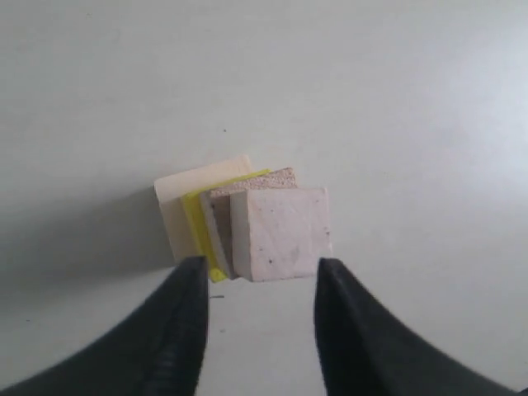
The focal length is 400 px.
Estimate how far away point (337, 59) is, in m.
0.445
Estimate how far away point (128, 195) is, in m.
0.380
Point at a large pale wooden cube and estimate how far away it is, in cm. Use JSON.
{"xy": [281, 226], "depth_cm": 17.9}
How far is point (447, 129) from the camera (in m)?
0.474
